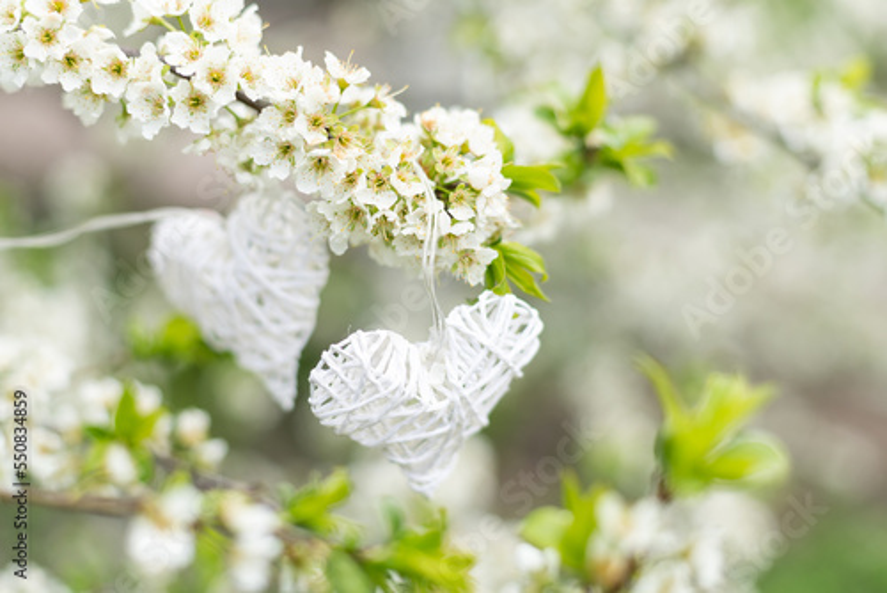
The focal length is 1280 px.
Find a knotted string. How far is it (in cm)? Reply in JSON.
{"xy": [431, 253], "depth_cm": 37.7}
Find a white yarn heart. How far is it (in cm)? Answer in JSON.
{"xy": [426, 384], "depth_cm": 38.8}
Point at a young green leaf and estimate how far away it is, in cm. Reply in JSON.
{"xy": [589, 105], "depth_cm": 50.4}
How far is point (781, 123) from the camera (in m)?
0.605
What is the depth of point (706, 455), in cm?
50.0
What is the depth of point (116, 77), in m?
0.388
